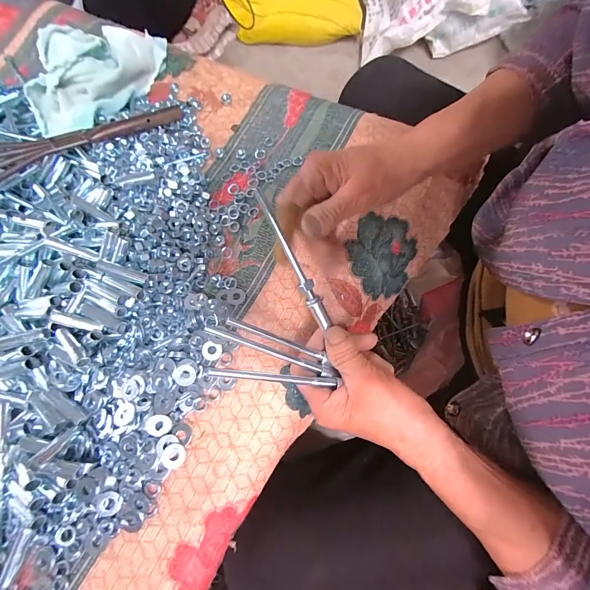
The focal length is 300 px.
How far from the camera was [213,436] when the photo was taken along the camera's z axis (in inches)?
10.47

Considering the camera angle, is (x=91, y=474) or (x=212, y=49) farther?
(x=212, y=49)

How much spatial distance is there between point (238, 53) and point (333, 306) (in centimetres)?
129.4

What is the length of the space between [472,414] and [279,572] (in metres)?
0.21

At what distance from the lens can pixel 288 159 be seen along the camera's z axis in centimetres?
36.2

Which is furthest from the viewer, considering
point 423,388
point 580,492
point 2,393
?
point 423,388

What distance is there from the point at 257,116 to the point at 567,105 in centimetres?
31.7

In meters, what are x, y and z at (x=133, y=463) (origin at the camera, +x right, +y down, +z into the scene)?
(-0.138, 0.144, 0.259)

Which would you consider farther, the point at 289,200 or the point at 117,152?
the point at 117,152

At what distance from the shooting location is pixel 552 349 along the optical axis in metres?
0.20

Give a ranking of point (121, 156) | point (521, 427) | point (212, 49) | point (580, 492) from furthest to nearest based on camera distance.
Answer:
point (212, 49) > point (121, 156) > point (521, 427) > point (580, 492)

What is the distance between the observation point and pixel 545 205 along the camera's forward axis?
8.98 inches

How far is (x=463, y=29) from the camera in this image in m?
1.09

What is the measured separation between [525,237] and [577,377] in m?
0.10

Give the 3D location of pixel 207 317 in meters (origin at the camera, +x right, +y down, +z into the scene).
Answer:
(-0.086, 0.022, 0.299)

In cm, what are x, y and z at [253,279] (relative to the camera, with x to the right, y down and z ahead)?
(-4.4, -1.6, 32.0)

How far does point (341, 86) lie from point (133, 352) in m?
1.28

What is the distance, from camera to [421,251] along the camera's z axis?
34.8 centimetres

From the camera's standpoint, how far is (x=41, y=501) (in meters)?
0.25

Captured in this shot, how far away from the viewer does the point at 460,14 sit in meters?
1.04

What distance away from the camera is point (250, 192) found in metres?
0.35

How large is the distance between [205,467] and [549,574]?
0.833 feet

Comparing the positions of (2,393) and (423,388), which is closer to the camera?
(2,393)
